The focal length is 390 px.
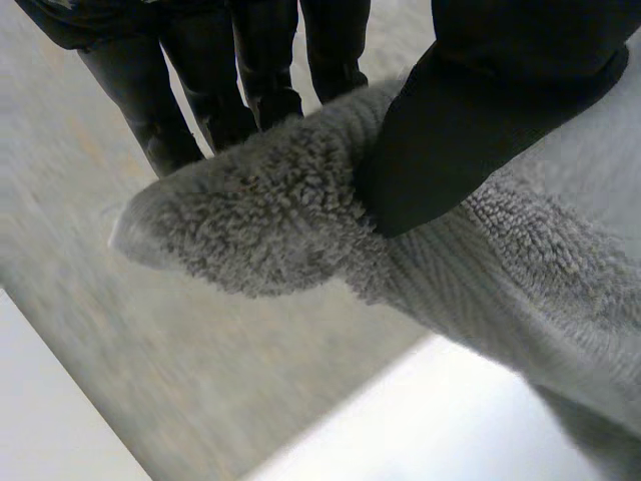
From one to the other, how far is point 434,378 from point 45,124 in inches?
27.71

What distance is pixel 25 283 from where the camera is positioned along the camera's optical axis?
590 mm

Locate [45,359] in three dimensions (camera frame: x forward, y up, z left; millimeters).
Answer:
(574, -170, 407)

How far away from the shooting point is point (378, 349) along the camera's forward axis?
0.695m

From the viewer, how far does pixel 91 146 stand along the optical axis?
609 mm

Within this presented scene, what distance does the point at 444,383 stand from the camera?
555 millimetres

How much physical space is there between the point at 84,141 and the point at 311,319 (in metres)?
0.460

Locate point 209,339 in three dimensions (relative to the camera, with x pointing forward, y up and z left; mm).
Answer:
(640, -156, 182)

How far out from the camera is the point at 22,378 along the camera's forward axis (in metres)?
0.508

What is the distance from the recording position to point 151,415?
0.623 metres

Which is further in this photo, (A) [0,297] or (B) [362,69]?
(B) [362,69]

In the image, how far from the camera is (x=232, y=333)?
64.7 centimetres

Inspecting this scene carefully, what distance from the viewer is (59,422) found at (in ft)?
1.692

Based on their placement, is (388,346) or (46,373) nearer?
(46,373)

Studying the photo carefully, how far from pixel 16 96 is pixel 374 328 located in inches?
26.62

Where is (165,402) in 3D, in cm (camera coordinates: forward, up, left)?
(62.7, -25.4, 25.0)

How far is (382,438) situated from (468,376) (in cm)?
14.4

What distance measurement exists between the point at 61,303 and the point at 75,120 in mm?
283

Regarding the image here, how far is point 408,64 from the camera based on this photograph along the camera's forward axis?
0.708 metres

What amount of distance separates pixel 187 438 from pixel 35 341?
0.275 meters

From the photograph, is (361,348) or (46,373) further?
(361,348)
